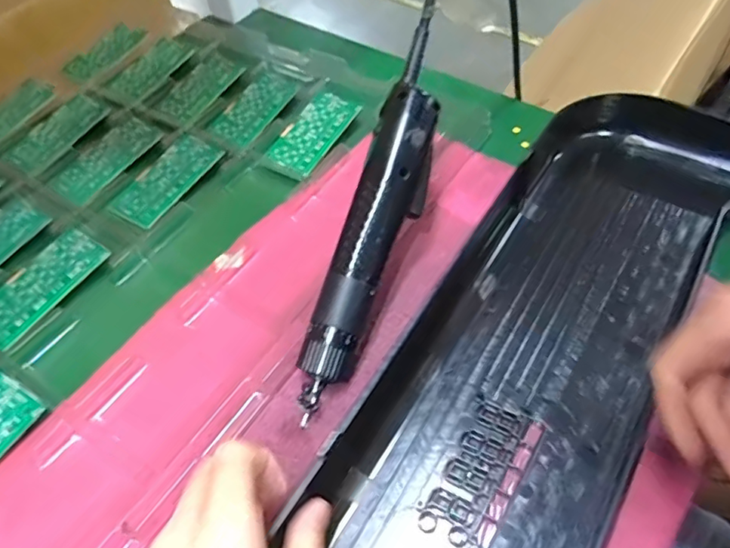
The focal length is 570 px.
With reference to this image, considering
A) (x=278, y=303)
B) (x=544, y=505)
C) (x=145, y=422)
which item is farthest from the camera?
(x=278, y=303)

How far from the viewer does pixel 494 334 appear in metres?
0.365

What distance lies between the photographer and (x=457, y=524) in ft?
0.969

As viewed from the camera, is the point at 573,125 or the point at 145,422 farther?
the point at 573,125

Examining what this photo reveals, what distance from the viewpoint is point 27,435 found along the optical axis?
0.350m

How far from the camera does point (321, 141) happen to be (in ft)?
1.623

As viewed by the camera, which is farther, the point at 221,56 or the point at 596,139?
the point at 221,56

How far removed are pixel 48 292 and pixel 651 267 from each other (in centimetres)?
42.7

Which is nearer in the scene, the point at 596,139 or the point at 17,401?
the point at 17,401

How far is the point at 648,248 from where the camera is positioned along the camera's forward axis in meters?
0.398

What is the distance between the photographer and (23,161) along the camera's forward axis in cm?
51.0

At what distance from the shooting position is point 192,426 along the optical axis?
349mm

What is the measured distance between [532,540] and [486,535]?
2.4 cm

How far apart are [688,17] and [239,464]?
1242mm

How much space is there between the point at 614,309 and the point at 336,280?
185mm

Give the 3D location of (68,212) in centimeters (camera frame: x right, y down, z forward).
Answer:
(-23.5, -4.9, 46.6)

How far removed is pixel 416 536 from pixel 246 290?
0.658ft

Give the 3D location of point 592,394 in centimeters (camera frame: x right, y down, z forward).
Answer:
(13.7, 7.2, 33.3)

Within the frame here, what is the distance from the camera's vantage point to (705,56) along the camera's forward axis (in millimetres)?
1033

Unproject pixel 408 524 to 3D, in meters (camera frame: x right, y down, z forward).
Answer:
(0.023, 0.133, 0.298)

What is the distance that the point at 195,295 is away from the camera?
40.7cm

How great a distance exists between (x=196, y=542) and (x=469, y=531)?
142 millimetres

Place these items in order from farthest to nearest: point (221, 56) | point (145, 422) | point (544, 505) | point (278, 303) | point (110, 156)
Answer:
point (221, 56)
point (110, 156)
point (278, 303)
point (145, 422)
point (544, 505)
